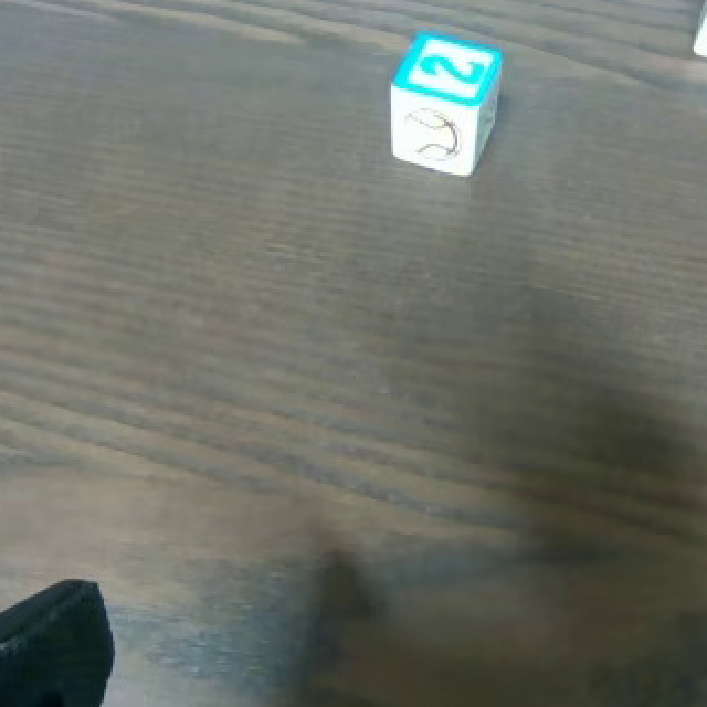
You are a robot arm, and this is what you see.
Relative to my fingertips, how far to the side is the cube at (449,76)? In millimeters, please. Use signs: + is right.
+6
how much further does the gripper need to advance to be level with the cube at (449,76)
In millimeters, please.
171
